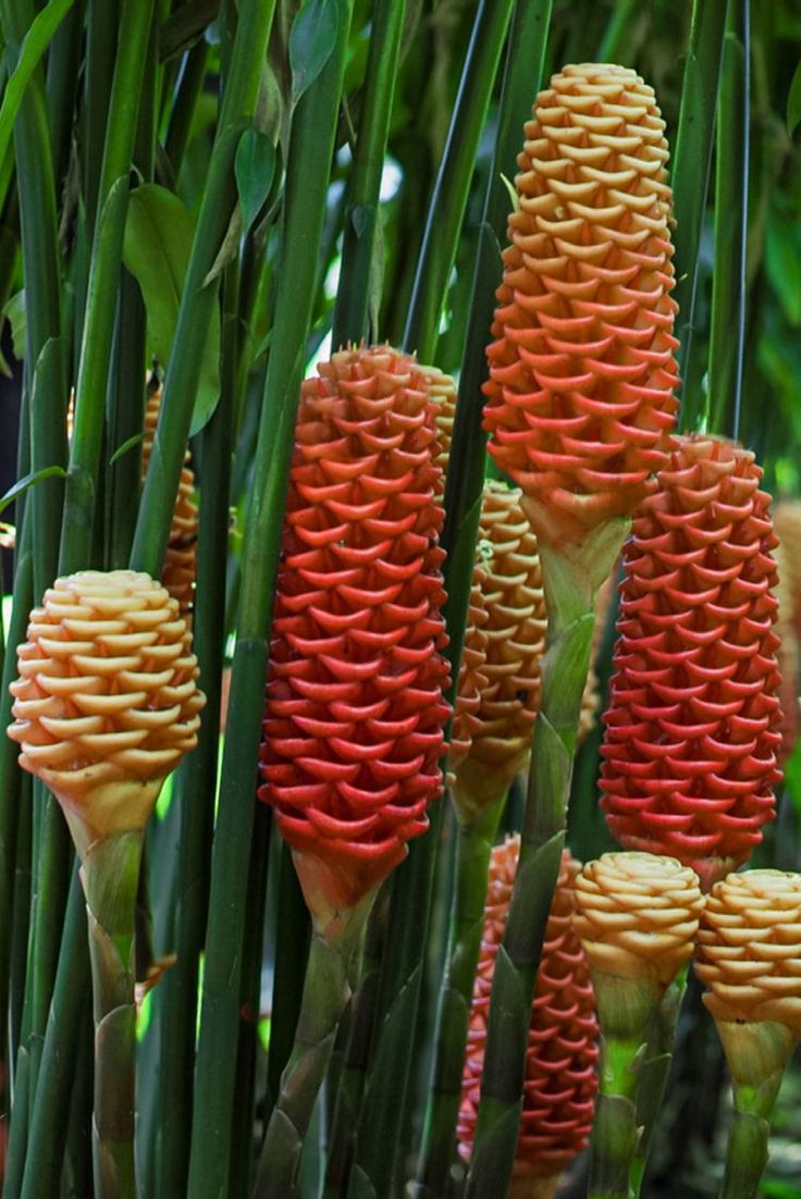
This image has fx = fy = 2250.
### need width of the clustered flower cone at <360, 628>
Report lengths in centimetres. Round it.
7 centimeters.

### What is the longest dimension of the clustered flower cone at <360, 628>? Report lengths in centimetres. Round it.
23 centimeters.

### In the real world, how wide is the yellow cone-shaped flower at <105, 697>? Report lengths in centimetres. Round it.
8 centimeters.

### Which is farther out, the yellow cone-shaped flower at <105, 697> or the green leaf at <165, 282>?
The green leaf.

